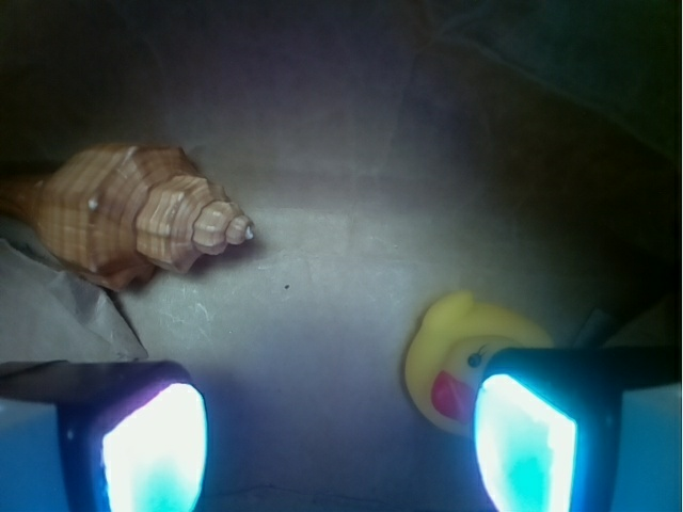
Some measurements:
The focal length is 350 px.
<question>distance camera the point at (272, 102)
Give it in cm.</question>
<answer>8.3</answer>
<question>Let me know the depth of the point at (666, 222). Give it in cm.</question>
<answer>8.7</answer>
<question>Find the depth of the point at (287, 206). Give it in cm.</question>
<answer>9.7</answer>
